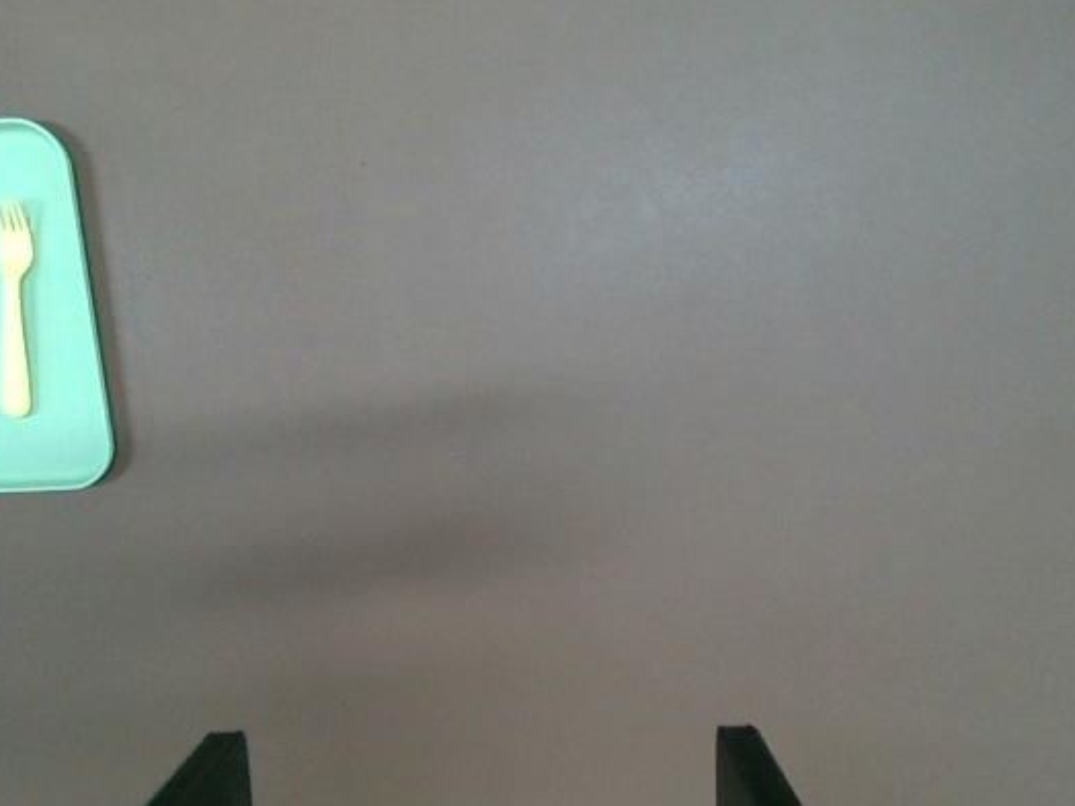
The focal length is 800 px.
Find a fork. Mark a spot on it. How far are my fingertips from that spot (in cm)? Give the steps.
Where the fingertips would meet: pixel (484, 739), depth: about 16.4 cm
Fork: pixel (15, 310), depth: about 57.8 cm
Ahead = object depth - fingertip depth = 57.8 - 16.4 = 41.4 cm
Right of the fingertips: about -37.2 cm
Down from the fingertips: about -16.2 cm
Total distance = sqrt(ahead^2 + right^2 + down^2) = sqrt(41.4^2 + (-37.2)^2 + (-16.2)^2) = 58.0 cm
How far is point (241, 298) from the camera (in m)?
0.578
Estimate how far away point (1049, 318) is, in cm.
56.4
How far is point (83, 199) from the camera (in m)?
0.566
